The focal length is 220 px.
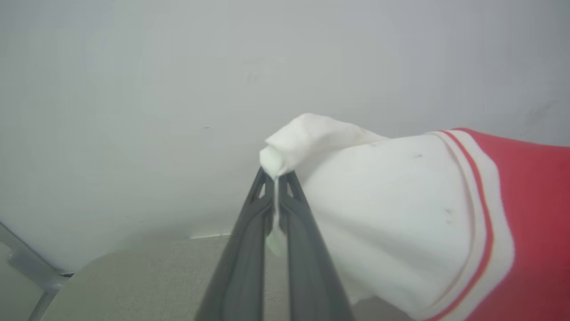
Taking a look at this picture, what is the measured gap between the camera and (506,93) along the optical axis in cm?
45.1

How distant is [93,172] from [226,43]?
1.485 feet

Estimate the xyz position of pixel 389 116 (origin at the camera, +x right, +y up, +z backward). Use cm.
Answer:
(22.8, 8.0, -46.7)

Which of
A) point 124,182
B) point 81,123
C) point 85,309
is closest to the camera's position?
point 85,309

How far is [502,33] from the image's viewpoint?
0.388m

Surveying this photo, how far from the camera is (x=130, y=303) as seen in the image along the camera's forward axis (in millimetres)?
311

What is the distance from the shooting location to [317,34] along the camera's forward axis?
0.381 meters

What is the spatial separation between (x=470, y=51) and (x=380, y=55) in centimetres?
18.1

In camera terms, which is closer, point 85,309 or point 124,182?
point 85,309

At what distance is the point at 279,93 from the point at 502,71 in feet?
1.518

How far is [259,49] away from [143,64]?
0.709 ft

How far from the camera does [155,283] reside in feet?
1.105

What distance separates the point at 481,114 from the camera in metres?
0.474

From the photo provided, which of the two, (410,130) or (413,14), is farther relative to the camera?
(410,130)

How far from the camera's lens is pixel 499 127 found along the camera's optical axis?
0.495 m

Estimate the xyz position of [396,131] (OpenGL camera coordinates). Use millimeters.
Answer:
(253, 49, -487)

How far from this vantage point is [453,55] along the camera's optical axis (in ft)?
1.333

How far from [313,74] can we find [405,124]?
0.239 meters

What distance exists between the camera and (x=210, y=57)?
39.2 centimetres

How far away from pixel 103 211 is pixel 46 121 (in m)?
0.268

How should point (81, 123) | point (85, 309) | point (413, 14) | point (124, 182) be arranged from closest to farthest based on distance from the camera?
point (85, 309) → point (413, 14) → point (81, 123) → point (124, 182)

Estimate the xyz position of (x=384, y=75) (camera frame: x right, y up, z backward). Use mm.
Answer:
(197, 153, -421)
